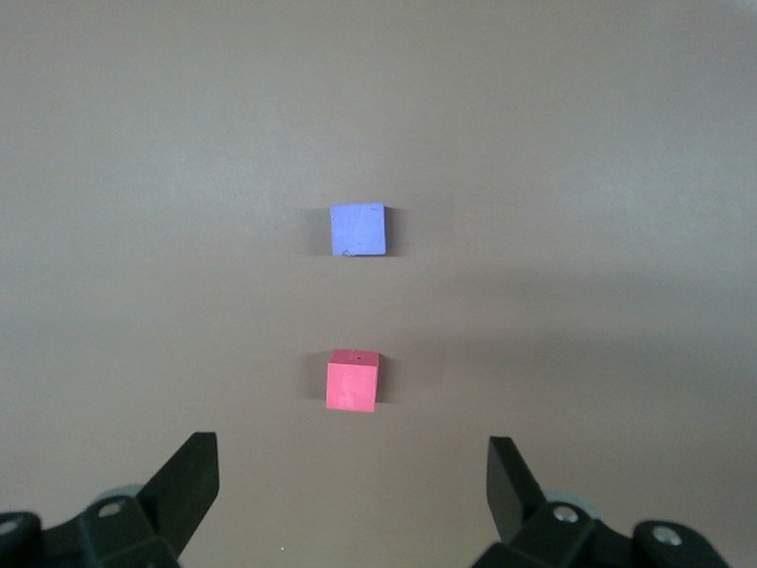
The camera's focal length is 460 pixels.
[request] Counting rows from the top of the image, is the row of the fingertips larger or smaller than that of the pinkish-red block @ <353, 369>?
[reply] larger
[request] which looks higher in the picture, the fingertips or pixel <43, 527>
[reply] the fingertips
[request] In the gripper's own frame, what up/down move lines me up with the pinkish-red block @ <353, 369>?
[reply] 0.069 meters down
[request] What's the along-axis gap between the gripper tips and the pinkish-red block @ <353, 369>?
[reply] 0.386 meters
